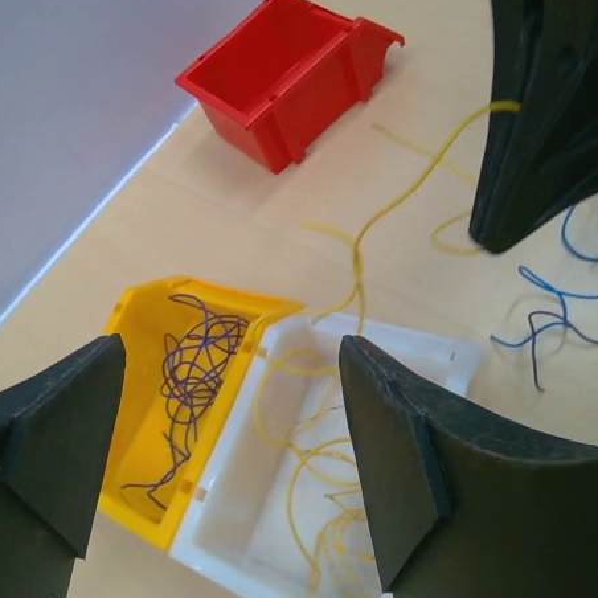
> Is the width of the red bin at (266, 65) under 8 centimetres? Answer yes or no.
No.
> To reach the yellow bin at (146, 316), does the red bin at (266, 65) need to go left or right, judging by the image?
Left.
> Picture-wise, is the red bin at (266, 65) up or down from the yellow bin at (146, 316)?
Up.
